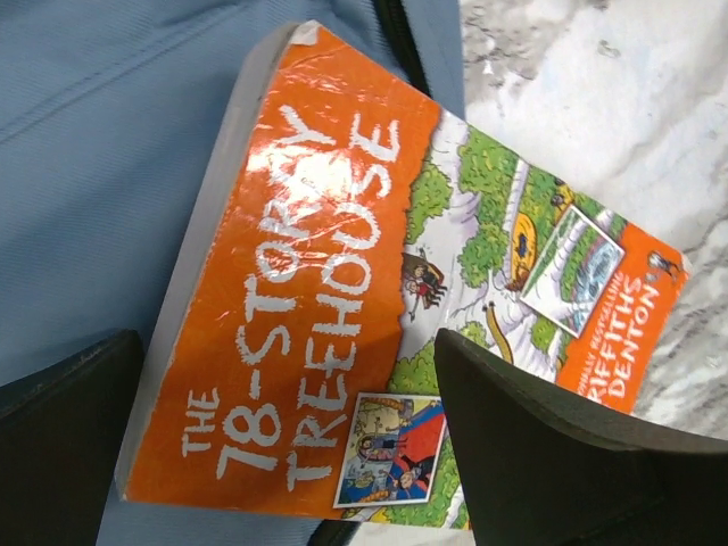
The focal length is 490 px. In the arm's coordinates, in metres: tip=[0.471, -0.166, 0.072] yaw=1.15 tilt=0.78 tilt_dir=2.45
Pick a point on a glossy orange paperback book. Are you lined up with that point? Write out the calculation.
Glossy orange paperback book: pixel (313, 228)
Where the gripper would land if it went straight down: (286, 340)
Offset right in the picture: about 0.004 m
Offset up in the picture: about 0.035 m
Picture right, in the arm's axes = (cos(yaw), sin(yaw)) = (cos(1.15), sin(1.15)) = (0.408, 0.913)
Picture up, in the arm's axes = (-sin(yaw), cos(yaw)) = (-0.913, 0.408)
Move = offset right * picture right + offset up * picture up = 0.004 * (0.408, 0.913) + 0.035 * (-0.913, 0.408) = (-0.030, 0.018) m
New position = tip + move = (0.471, -0.166) + (-0.030, 0.018) = (0.441, -0.148) m
Length of the move = sqrt((-0.030)^2 + 0.018^2) = 0.035 m
Lined up (within 0.02 m)? 0.035 >= 0.02, so no
